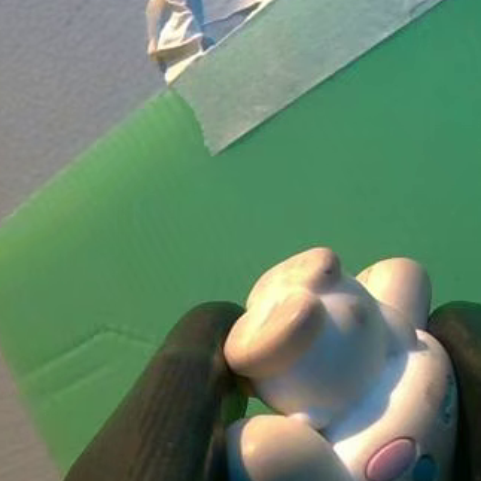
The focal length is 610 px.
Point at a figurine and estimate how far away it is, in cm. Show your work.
Position in the image: (341, 410)
Opposite edges: (265, 404), (457, 398)
Apparent span = sqrt((457 - 265)^2 + (404 - 398)^2) = 192 px
Real span: about 2.5 cm
Depth = focal length * real span / apparent span = 610 * 2.5 / 192 = 7.9 cm
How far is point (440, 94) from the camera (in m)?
0.12
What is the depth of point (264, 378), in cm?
7.8
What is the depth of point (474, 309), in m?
0.10
